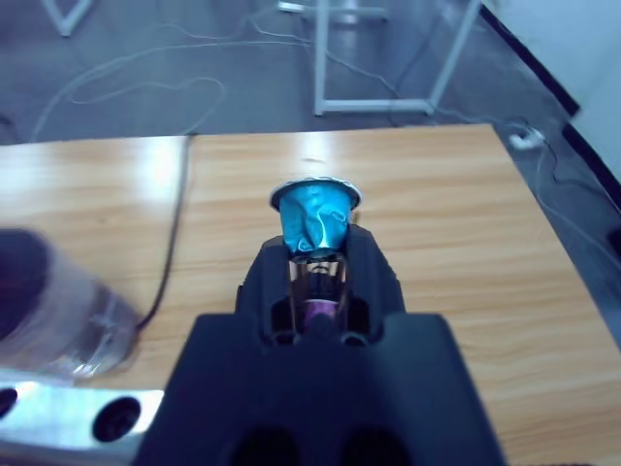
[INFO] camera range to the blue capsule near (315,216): 10.7 cm
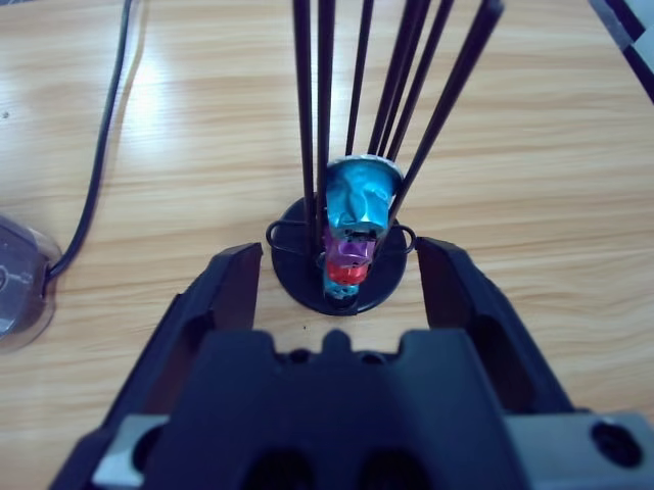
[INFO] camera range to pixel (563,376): 23.1 cm
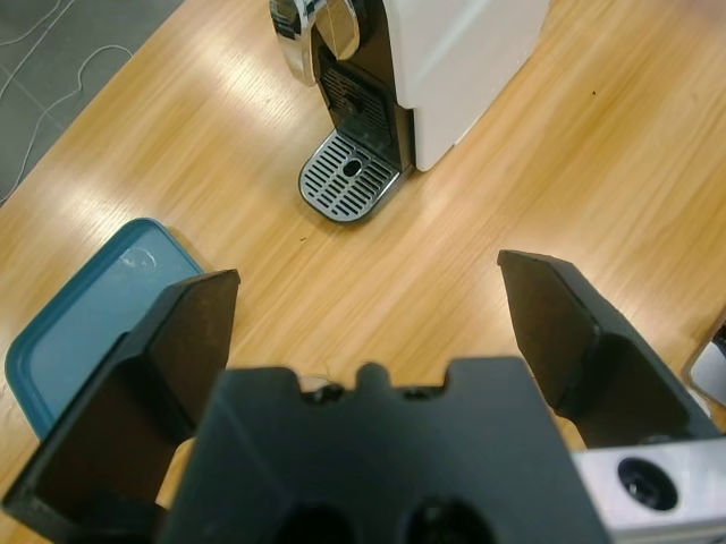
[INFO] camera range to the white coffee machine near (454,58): 22.7 cm
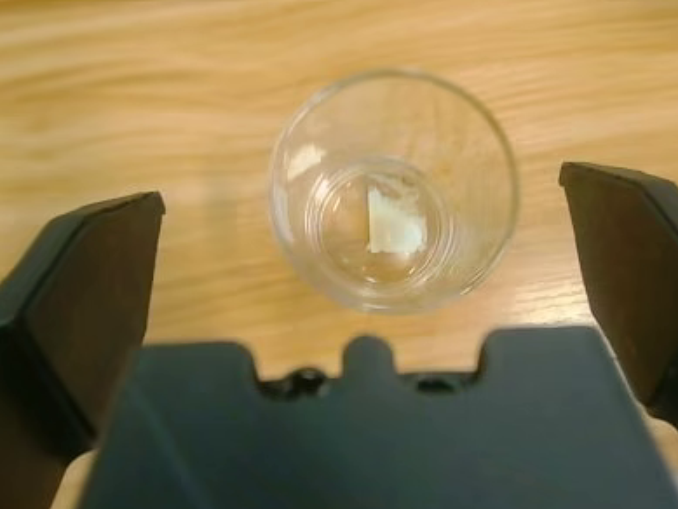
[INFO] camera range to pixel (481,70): 23.4 cm
